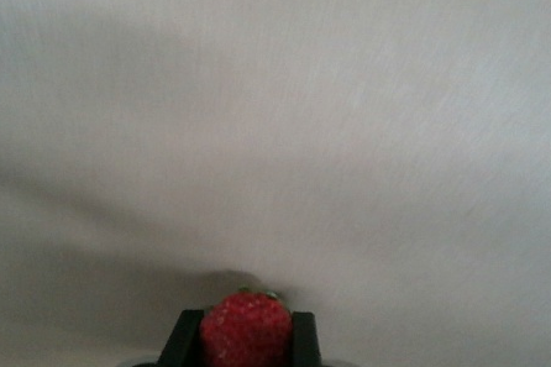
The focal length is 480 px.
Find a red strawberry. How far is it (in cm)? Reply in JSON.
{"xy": [246, 331], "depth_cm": 13.7}
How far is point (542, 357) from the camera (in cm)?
18.1
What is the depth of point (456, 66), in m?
0.156
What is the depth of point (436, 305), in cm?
17.2
